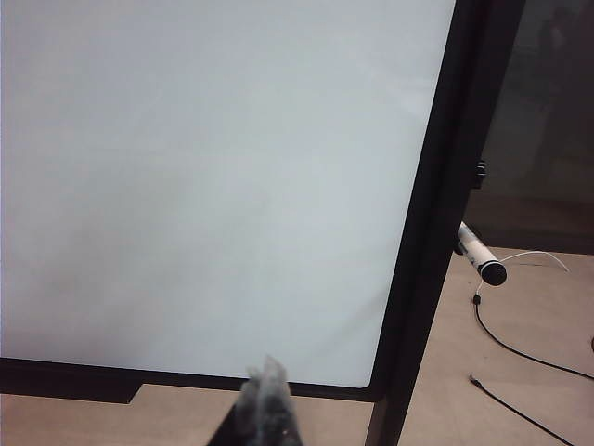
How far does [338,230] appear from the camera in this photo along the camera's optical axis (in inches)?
12.66

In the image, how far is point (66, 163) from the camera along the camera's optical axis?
30.6 cm

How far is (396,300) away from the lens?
34.6 cm

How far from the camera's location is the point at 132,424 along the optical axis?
3.476 feet

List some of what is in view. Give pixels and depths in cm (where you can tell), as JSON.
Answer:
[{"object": "short pale pen", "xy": [480, 257], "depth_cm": 27.8}, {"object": "whiteboard", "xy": [205, 177], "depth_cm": 30.6}, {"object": "white cable", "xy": [536, 252]}]

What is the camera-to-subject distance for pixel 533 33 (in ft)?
5.800

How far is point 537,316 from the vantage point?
5.530ft

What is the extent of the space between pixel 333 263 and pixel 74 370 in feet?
0.844

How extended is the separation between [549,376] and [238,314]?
4.609 ft

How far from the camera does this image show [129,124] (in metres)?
0.292

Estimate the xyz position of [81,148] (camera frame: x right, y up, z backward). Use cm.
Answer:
(-15.7, 5.2, -30.0)

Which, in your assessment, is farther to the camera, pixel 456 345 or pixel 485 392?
pixel 456 345

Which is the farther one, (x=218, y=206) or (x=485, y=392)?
(x=485, y=392)

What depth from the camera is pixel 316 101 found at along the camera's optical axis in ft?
0.919

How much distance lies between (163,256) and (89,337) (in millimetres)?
113

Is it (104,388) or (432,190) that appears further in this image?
(104,388)

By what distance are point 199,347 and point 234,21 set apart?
261 millimetres

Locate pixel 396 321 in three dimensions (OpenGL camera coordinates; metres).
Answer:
(0.079, -0.084, -0.355)
